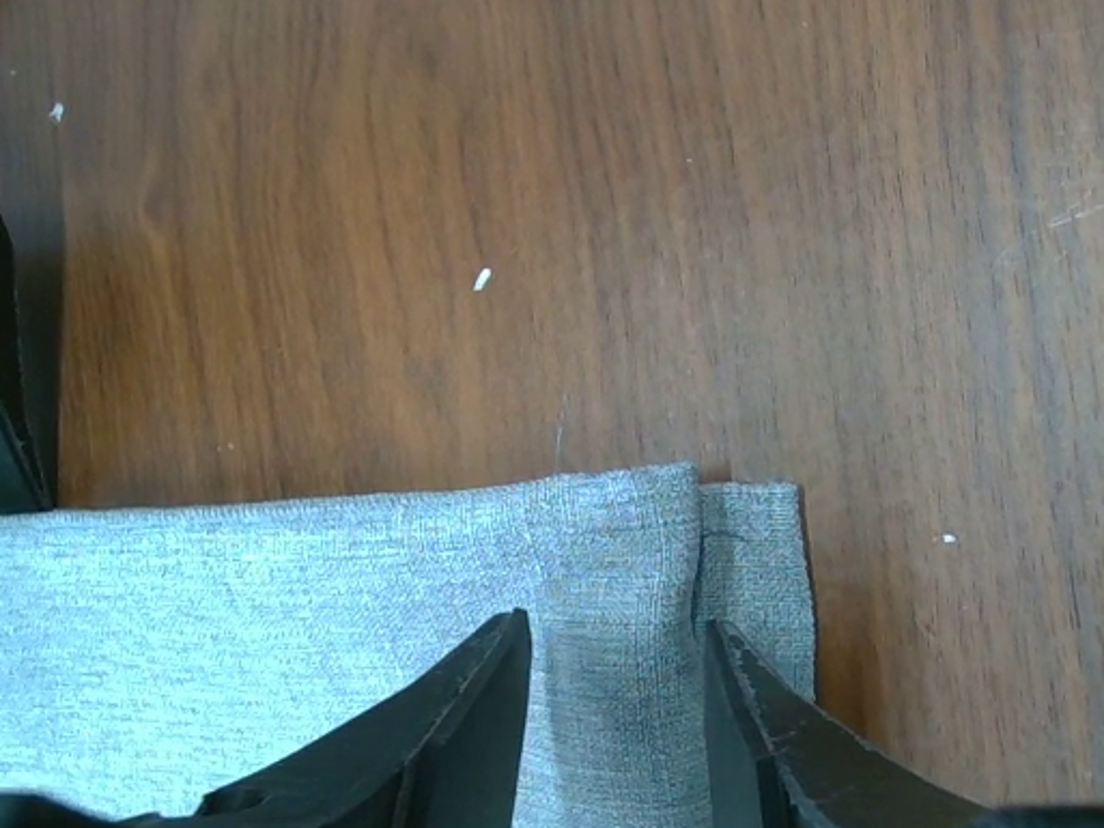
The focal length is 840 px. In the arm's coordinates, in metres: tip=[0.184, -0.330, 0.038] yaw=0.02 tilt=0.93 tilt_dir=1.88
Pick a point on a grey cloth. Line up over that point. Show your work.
Grey cloth: pixel (153, 654)
Where the gripper would land: (629, 635)
Offset right in the image ≈ -0.114 m
Offset up in the image ≈ -0.009 m
Image right, in the arm's axes = (cos(yaw), sin(yaw)) = (cos(0.02), sin(0.02)) = (1.000, 0.020)
Image up, in the arm's axes = (-sin(yaw), cos(yaw)) = (-0.020, 1.000)
Move = offset right × image right + offset up × image up = -0.114 × (1.000, 0.020) + (-0.009) × (-0.020, 1.000) = (-0.114, -0.011) m
Goal = tip + move = (0.184, -0.330) + (-0.114, -0.011) = (0.070, -0.341) m
Length of the move = √((-0.114)² + (-0.011)²) = 0.115 m
Lined up to begin with (within 0.02 m)? 0.115 ≥ 0.02, so no
